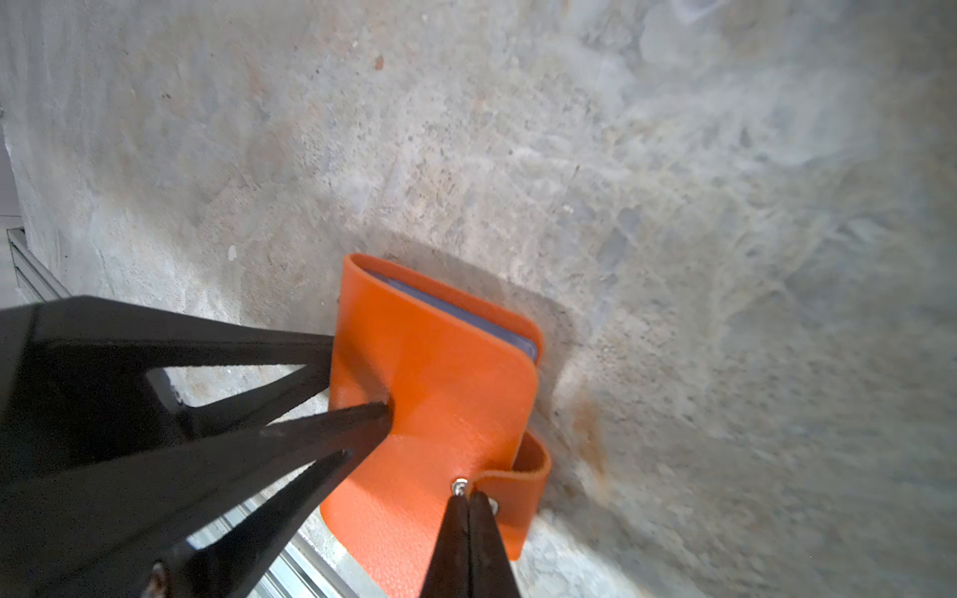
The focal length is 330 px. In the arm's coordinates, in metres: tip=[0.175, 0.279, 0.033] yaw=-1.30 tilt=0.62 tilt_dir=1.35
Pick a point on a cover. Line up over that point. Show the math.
Cover: pixel (450, 403)
Going straight down, the gripper lands at: (493, 471)
Offset right in the image ≈ -0.006 m
Offset up in the image ≈ 0.027 m
Image right, in the arm's axes = (cos(yaw), sin(yaw)) = (cos(-1.30), sin(-1.30)) = (0.267, -0.964)
Image up, in the arm's axes = (-sin(yaw), cos(yaw)) = (0.964, 0.267)
Move = offset right · image right + offset up · image up = -0.006 · (0.267, -0.964) + 0.027 · (0.964, 0.267) = (0.024, 0.013) m
Goal = tip + move = (0.175, 0.279) + (0.024, 0.013) = (0.199, 0.292) m
Distance to move = √(0.024² + 0.013²) = 0.027 m
Lined up to begin with (within 0.02 m)? 0.027 ≥ 0.02, so no
